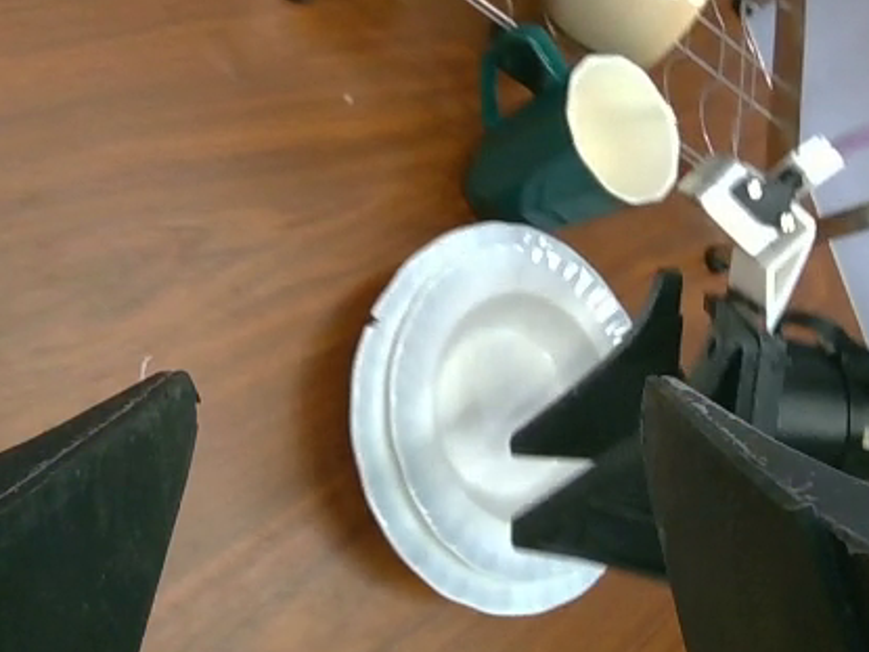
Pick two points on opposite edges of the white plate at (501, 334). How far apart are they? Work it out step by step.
Physical span: about 18.0 cm
Edge pixels: (461, 556), (536, 233)
Span in the image = sqrt((536 - 461)^2 + (556 - 233)^2) = 332 px
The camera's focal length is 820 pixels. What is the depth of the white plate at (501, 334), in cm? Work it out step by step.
Distance = focal length * physical span / span in the image = 820 * 18.0 / 332 = 44.5 cm
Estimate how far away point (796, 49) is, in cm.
66.0
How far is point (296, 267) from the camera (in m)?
0.428
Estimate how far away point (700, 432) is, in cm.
11.5
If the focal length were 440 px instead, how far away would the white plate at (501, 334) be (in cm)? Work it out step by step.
Distance = focal length * physical span / span in the image = 440 * 18.0 / 332 = 23.9 cm
